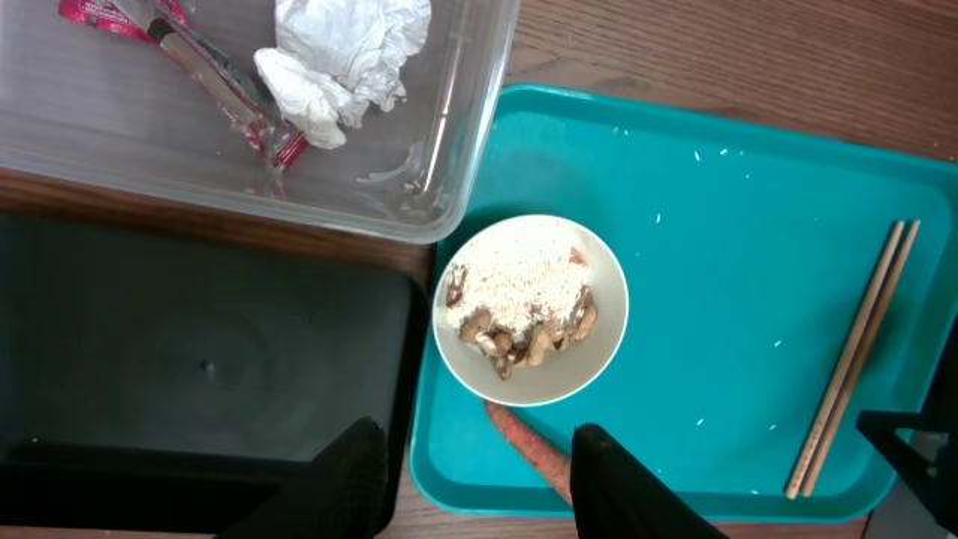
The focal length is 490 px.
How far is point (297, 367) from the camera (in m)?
0.321
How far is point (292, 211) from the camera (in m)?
0.210
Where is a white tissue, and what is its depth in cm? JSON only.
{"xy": [348, 39], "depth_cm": 25.1}
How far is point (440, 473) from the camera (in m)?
0.358
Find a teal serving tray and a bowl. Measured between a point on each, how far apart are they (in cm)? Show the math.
Teal serving tray: pixel (743, 211), depth ≈ 34.7 cm
Bowl: pixel (541, 384), depth ≈ 31.5 cm
Gap in the image plane ≈ 18.9 cm
Depth gap = 34.7 − 31.5 = 3.2 cm
Distance = √(gap in the image plane² + depth gap²) = √(18.9² + 3.2²) = 19.2 cm
